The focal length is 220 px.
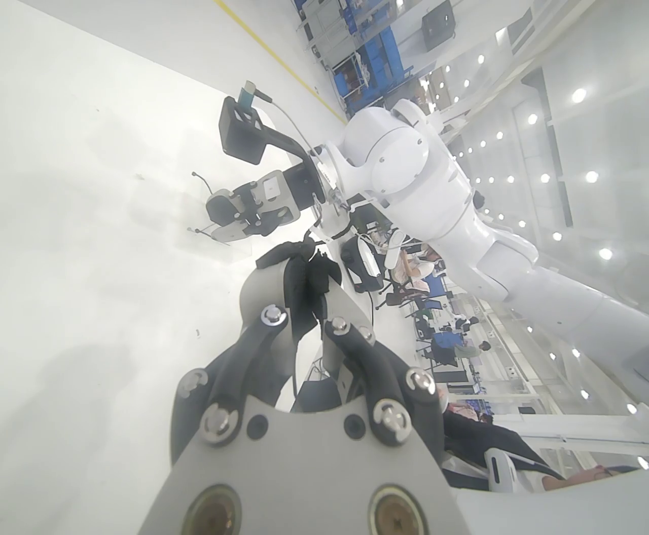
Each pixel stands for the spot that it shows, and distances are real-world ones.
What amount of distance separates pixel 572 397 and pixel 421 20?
7.27 m

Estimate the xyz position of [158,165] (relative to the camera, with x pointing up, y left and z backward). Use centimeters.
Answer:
(13.8, 21.2, -31.3)

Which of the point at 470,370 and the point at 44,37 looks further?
the point at 470,370

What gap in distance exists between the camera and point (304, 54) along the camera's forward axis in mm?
3804

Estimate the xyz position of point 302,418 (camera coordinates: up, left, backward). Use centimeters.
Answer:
(-4.2, 0.3, -6.2)

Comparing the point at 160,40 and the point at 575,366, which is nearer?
the point at 160,40

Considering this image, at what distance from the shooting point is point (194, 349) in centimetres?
28.3

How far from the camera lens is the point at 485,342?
4.50m

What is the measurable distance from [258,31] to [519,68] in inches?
196.22

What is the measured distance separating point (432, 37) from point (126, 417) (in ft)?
20.71

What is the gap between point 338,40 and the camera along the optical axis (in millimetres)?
4235

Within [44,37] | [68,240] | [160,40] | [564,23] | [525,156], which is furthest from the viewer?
[525,156]

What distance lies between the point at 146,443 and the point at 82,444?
0.05 metres

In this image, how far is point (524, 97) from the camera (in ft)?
15.01

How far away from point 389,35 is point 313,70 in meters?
1.79

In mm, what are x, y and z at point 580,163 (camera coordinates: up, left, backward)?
(1784, -4674, -3933)

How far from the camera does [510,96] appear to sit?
4.85 metres

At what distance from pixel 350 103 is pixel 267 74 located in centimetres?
344.0

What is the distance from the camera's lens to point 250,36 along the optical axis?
2.30 meters

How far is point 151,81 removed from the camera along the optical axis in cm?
34.6

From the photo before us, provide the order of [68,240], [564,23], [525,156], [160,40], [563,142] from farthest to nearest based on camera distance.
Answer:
1. [525,156]
2. [563,142]
3. [564,23]
4. [160,40]
5. [68,240]

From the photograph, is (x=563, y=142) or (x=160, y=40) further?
(x=563, y=142)

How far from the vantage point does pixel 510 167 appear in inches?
203.73
